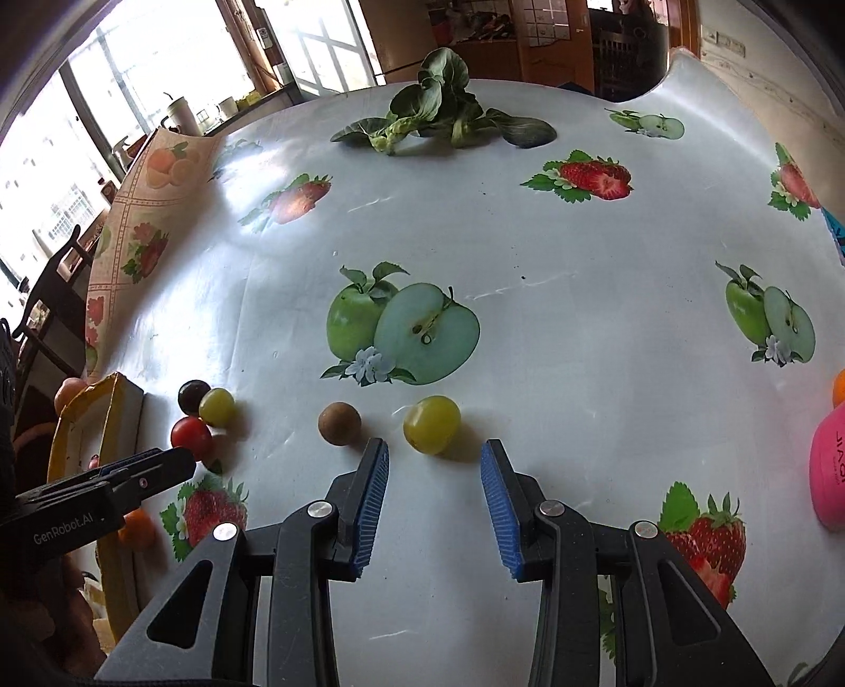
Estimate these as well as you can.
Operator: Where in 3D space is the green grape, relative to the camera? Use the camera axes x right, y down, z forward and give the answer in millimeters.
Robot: (0, 26, 136)
